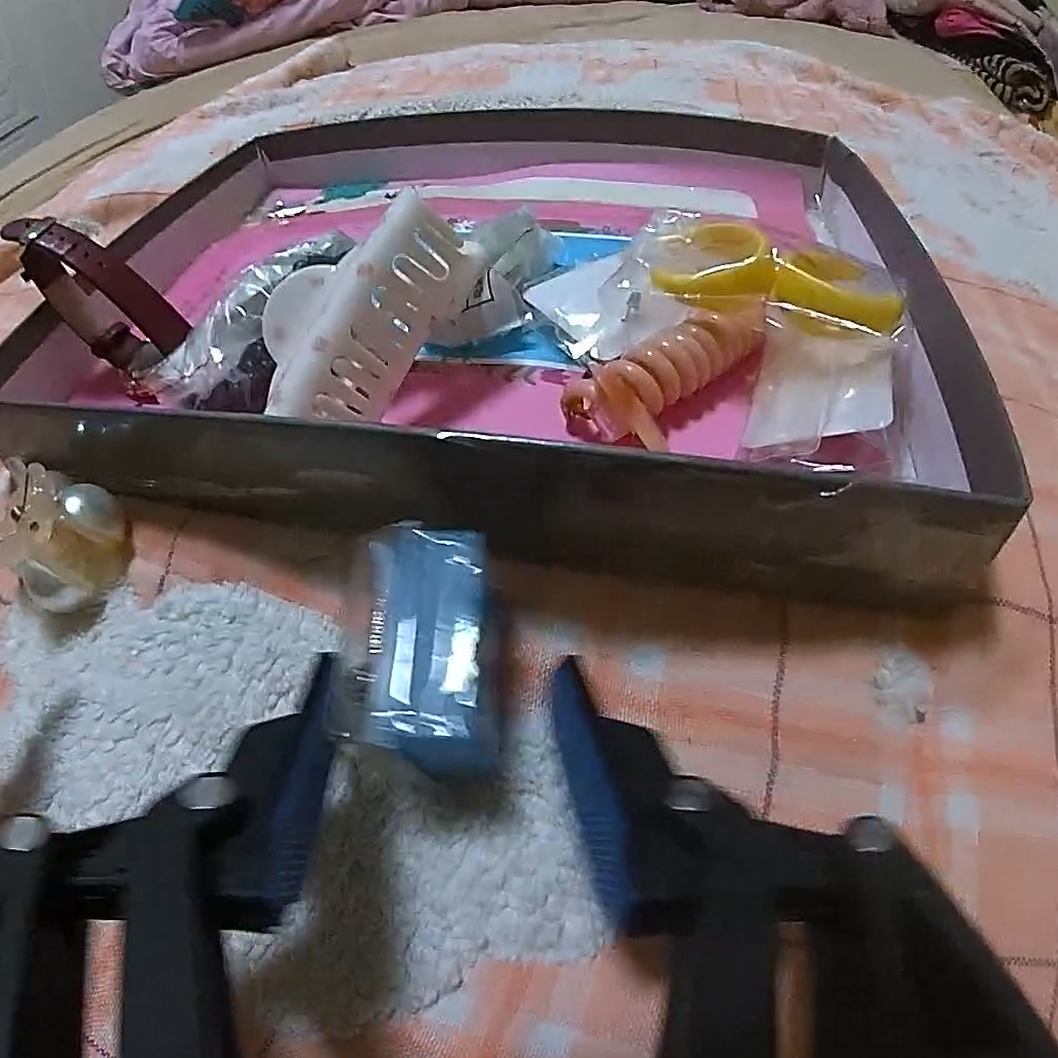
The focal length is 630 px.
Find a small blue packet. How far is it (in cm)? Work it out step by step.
Pixel: (429, 655)
Edge pixels: (421, 771), (427, 527)
Size in pixels = √((427 − 421)² + (771 − 527)²) = 244 px
Real size ≈ 4.4 cm
Depth = focal length × real size / size in pixels = 630 × 4.4 / 244 = 11.4 cm
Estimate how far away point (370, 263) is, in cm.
14.3
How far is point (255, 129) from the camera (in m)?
0.456
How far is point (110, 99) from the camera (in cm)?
192.4
